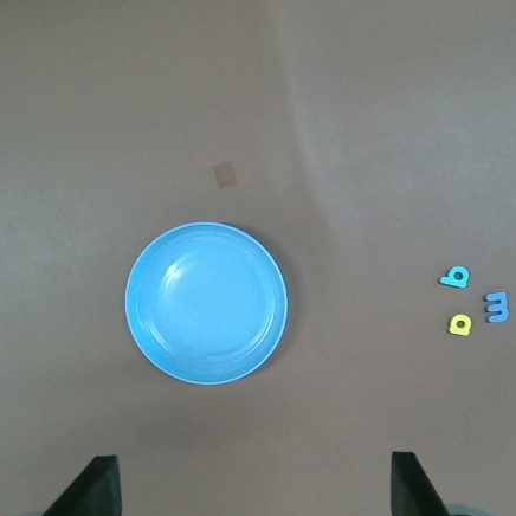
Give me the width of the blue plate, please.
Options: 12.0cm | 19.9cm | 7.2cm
19.9cm
